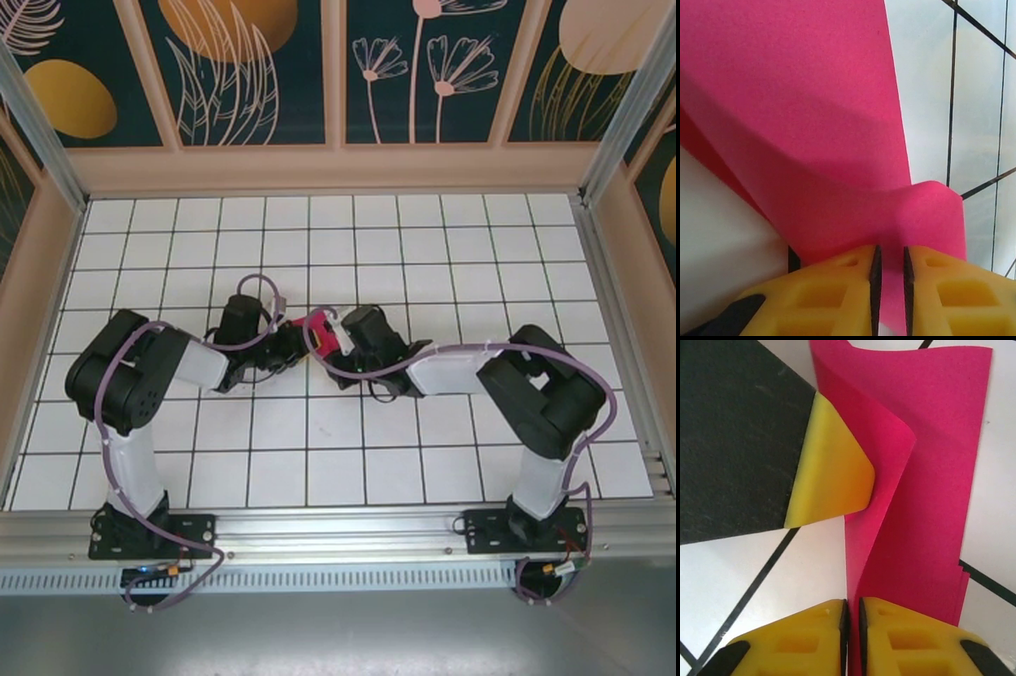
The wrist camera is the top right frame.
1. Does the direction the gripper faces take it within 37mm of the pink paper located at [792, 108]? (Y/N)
N
